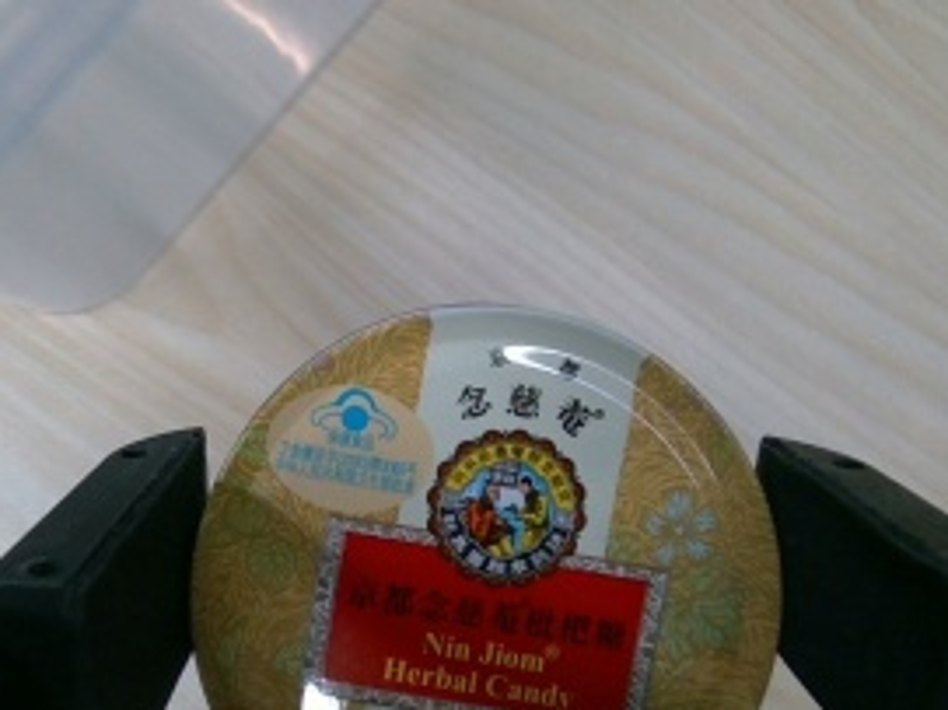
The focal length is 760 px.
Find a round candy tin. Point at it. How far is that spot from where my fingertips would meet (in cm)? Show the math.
Where the fingertips would meet: pixel (461, 463), depth ≈ 11.2 cm
Round candy tin: pixel (487, 582), depth ≈ 8.1 cm
Forward = object depth - fingertip depth = 8.1 - 11.2 = -3.1 cm
Right of the fingertips ≈ 0.0 cm
Down from the fingertips ≈ 1.1 cm
Straight-line distance = sqrt(forward^2 + right^2 + down^2) = sqrt((-3.1)^2 + 0.0^2 + 1.1^2) = 3.3 cm
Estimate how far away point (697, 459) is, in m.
0.081
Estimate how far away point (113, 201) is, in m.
0.211
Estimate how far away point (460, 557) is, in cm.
8.1
